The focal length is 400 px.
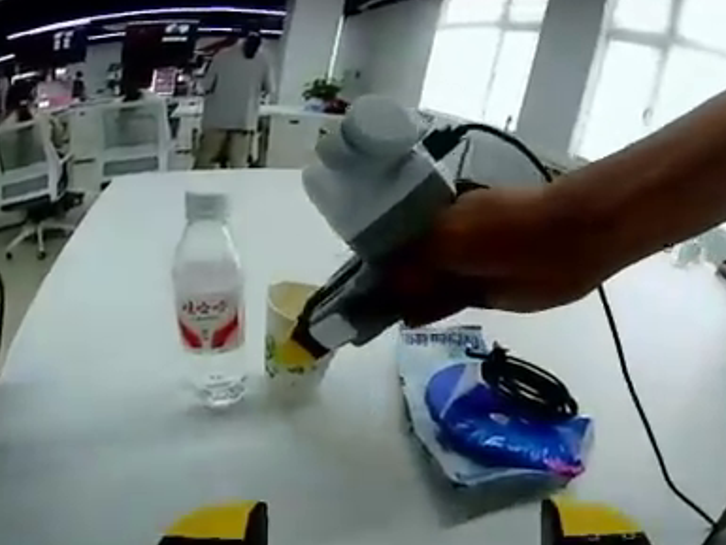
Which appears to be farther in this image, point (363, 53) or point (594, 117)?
point (363, 53)

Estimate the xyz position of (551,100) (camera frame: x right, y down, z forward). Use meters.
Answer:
(1.533, -1.517, 2.915)

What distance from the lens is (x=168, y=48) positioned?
8.422 feet

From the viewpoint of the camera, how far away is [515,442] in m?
0.28

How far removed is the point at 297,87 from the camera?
5546 mm

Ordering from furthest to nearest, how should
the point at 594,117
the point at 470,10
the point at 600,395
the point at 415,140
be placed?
the point at 470,10
the point at 594,117
the point at 600,395
the point at 415,140

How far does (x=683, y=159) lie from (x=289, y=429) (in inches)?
12.74

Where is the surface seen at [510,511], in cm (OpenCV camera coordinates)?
(11.0, 18.0, 24.9)

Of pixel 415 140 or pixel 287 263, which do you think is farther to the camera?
pixel 287 263

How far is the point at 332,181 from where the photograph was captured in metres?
0.21

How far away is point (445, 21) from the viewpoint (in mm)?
4206

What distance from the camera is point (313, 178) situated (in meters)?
0.22

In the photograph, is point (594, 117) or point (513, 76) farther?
point (513, 76)

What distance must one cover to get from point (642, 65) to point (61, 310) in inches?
131.83

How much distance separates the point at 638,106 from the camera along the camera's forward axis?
221.3 cm

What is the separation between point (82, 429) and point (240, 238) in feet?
1.35

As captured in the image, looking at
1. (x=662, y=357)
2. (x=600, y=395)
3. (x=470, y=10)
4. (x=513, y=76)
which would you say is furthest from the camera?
(x=470, y=10)

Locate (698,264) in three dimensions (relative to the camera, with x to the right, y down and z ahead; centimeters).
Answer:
(138.4, -9.2, 124.2)

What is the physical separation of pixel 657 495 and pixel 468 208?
33.1 cm

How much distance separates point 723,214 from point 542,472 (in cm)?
22.4

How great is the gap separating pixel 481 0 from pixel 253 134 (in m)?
3.03

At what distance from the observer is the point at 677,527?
22.2cm

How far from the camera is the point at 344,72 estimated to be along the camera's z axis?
255.63 inches
